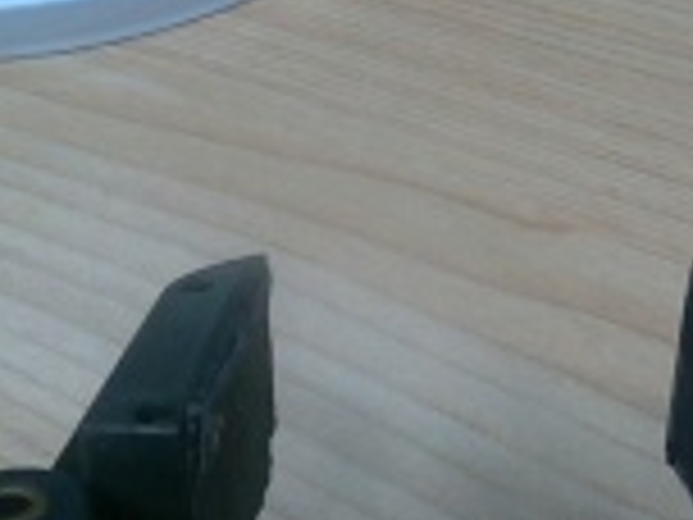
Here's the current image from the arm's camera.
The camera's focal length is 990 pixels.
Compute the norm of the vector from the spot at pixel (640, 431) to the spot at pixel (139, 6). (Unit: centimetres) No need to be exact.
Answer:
13
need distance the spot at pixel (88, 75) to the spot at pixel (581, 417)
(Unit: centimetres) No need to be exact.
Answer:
12
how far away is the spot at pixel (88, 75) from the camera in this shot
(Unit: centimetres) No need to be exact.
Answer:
20
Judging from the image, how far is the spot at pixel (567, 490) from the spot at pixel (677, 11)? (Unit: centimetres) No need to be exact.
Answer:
12
